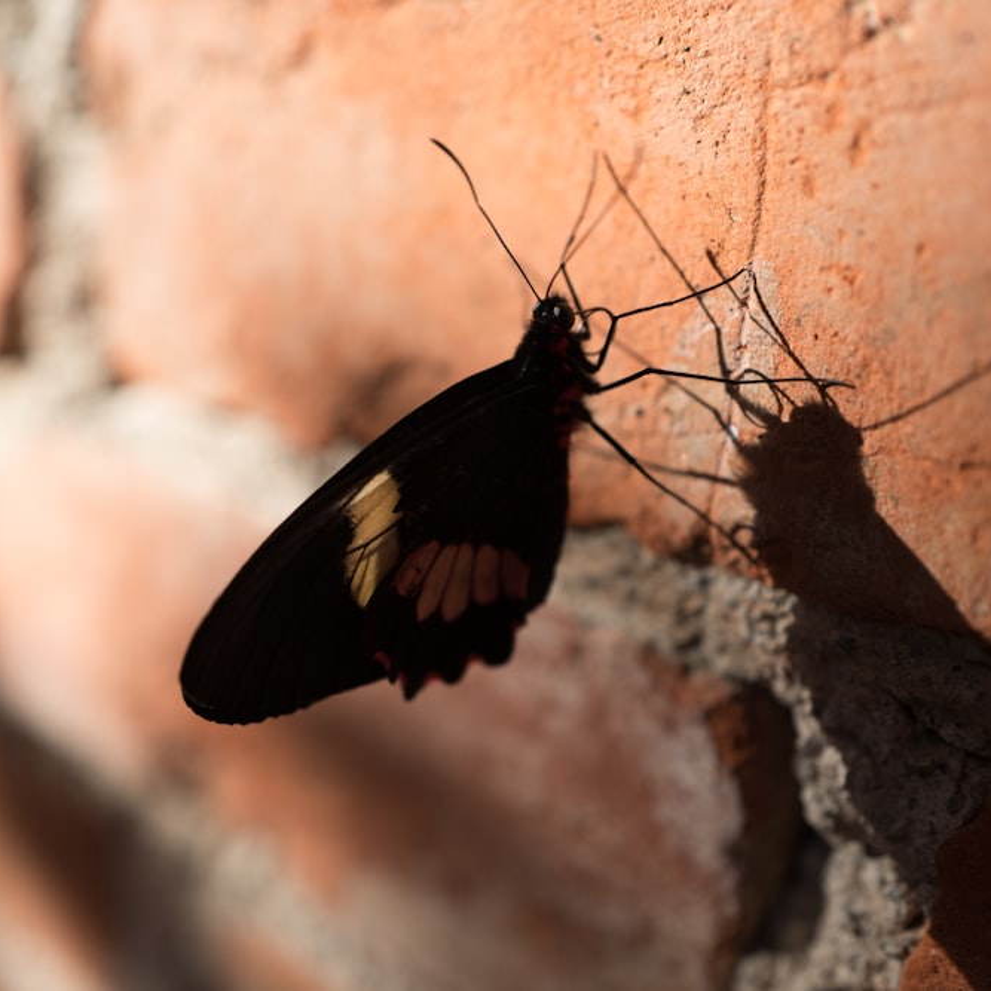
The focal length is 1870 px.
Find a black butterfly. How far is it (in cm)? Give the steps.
Position in the image: (418, 538)
Endpoints: (217, 721), (730, 280)
Apparent size = √((730 − 217)² + (721 − 280)²) = 676 px
True size ≈ 5.3 cm
Depth = focal length × true size / apparent size = 1870 × 5.3 / 676 = 14.7 cm
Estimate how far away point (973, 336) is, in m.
0.12
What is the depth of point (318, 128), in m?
0.16
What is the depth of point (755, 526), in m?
0.14
